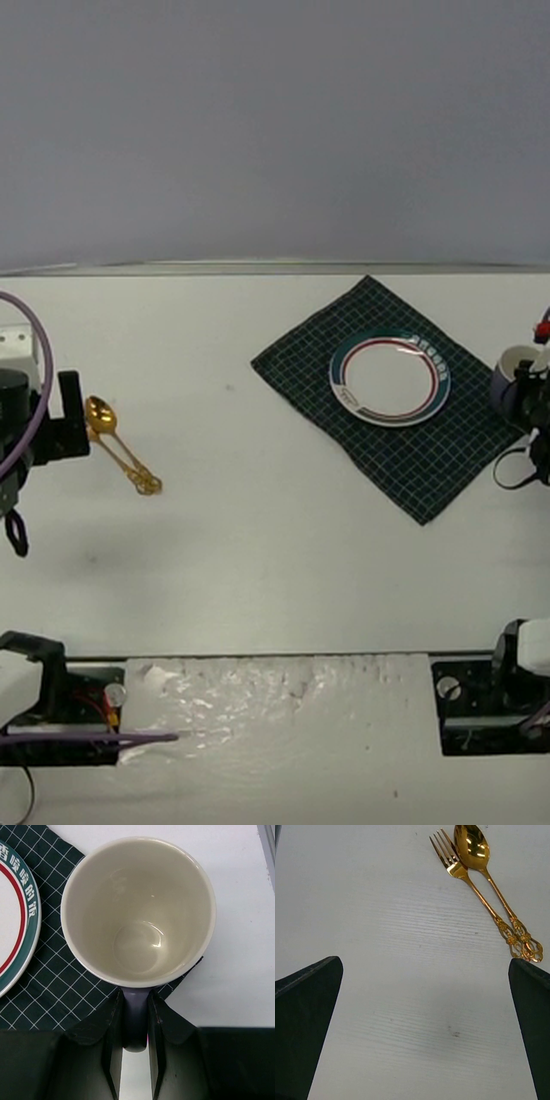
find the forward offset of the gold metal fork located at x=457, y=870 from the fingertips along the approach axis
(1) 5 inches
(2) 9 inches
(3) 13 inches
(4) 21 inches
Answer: 2
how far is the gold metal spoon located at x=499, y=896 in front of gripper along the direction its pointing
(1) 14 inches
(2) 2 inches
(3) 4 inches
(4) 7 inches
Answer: 4
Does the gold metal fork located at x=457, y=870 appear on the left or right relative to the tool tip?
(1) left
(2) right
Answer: 2
